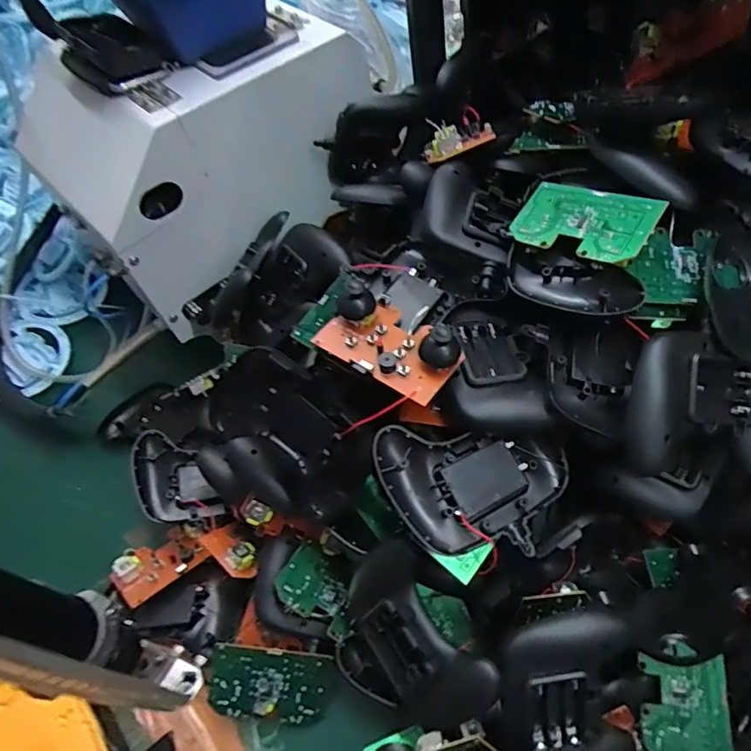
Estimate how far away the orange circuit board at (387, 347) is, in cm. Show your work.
Edges: (335, 316), (446, 381)
Real size ≈ 8.4 cm
Apparent size = √((446 − 335)² + (381 − 316)²) = 129 px
Focal length ≈ 550 px
Distance from the camera = focal length × real size / apparent size = 550 × 8.4 / 129 = 35.8 cm
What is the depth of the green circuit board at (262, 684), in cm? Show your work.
Edges: (206, 670), (330, 685)
Real size ≈ 9.9 cm
Apparent size = √((330 − 206)² + (685 − 670)²) = 125 px
Distance from the camera = focal length × real size / apparent size = 550 × 9.9 / 125 = 43.6 cm
